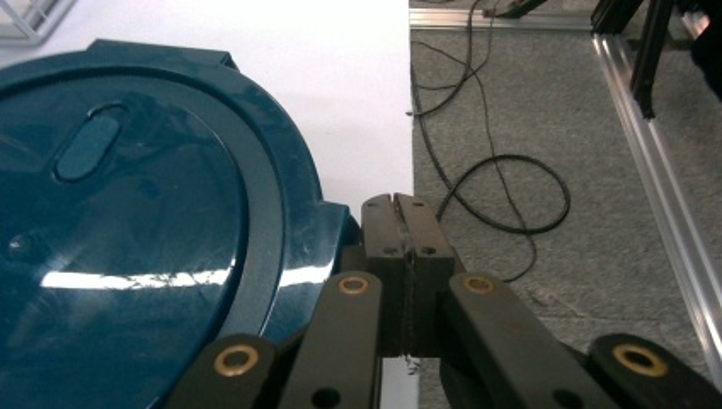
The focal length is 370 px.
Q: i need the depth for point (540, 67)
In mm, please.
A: 1213 millimeters.
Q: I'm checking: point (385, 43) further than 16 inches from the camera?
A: Nope.
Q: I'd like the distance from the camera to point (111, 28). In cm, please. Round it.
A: 24 centimeters.
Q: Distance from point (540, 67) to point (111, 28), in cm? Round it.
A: 128 centimeters.
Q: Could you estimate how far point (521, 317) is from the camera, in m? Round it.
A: 0.06 meters.
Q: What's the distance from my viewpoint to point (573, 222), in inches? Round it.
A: 37 inches.
